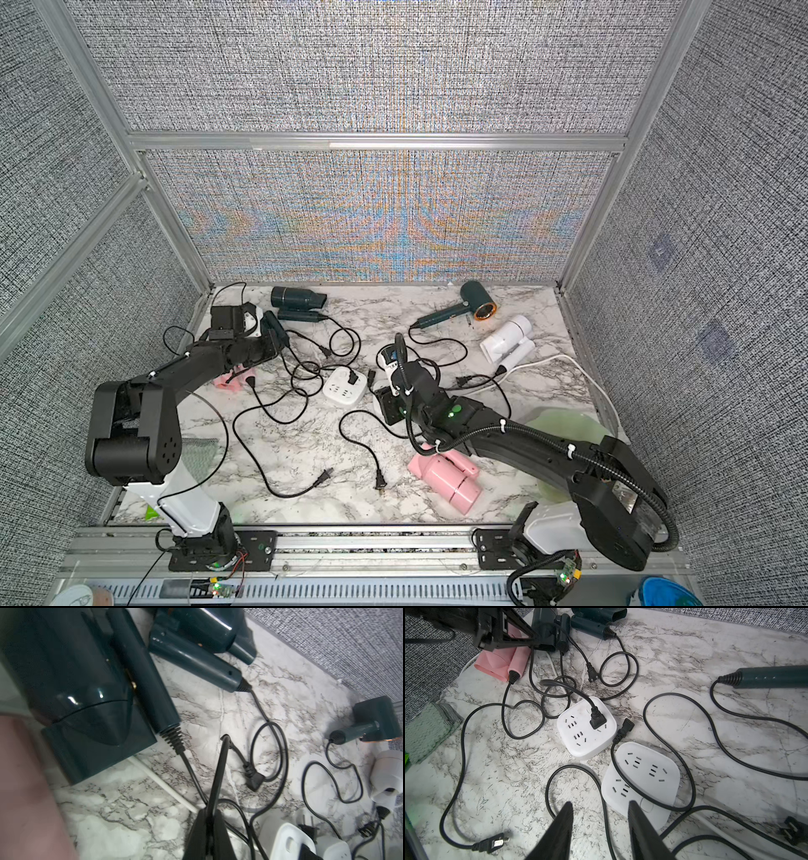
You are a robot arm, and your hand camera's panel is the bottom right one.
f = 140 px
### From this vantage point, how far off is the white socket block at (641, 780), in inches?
Somewhere near 8.1 in.

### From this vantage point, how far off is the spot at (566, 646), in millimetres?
About 379 mm.

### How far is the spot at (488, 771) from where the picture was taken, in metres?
Its depth is about 0.285 m.

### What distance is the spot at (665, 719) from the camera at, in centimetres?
Its depth is about 27.0 cm.

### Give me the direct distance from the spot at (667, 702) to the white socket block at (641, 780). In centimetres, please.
roughly 16.2 cm

